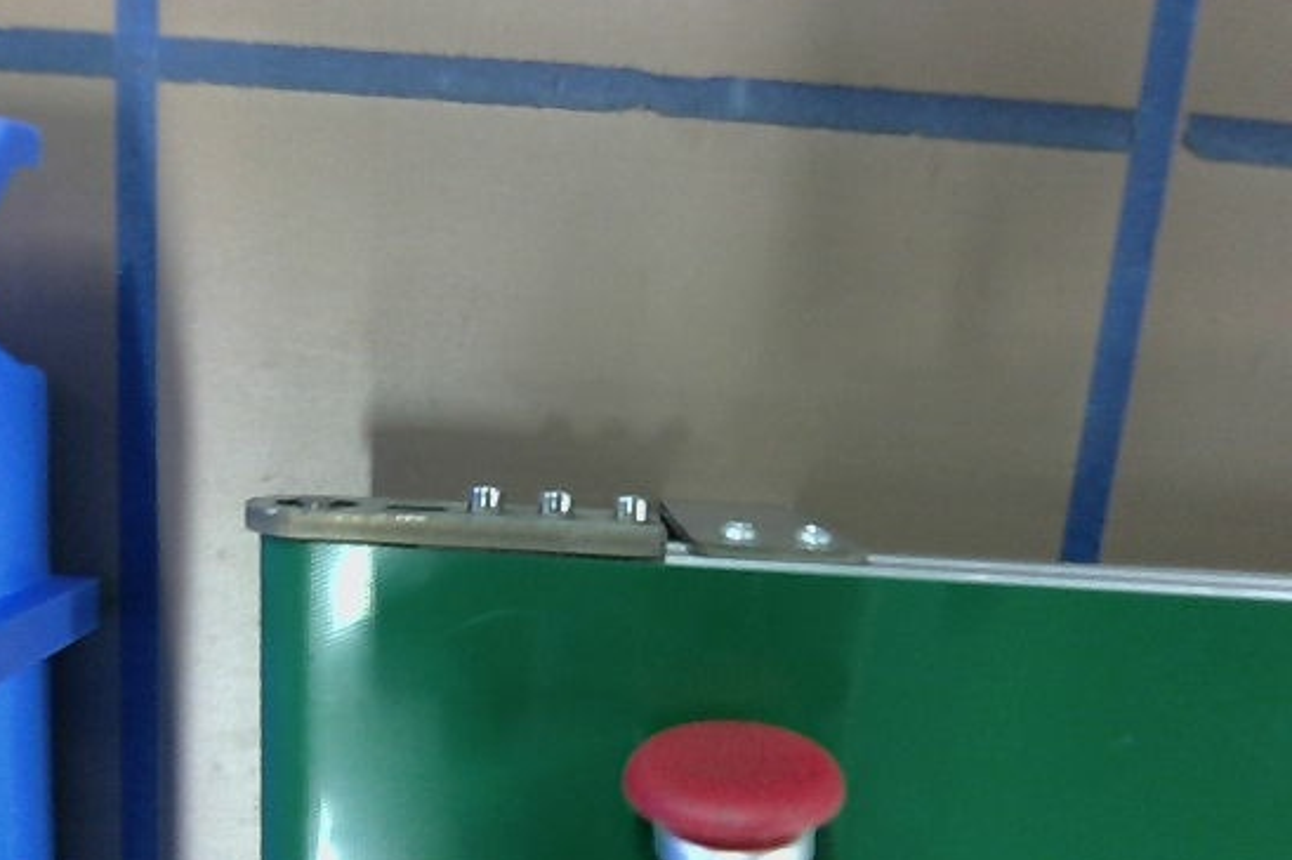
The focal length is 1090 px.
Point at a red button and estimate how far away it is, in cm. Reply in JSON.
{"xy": [743, 788], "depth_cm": 21.0}
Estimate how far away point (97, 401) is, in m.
0.275
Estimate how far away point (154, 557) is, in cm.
28.3
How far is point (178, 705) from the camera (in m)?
0.291
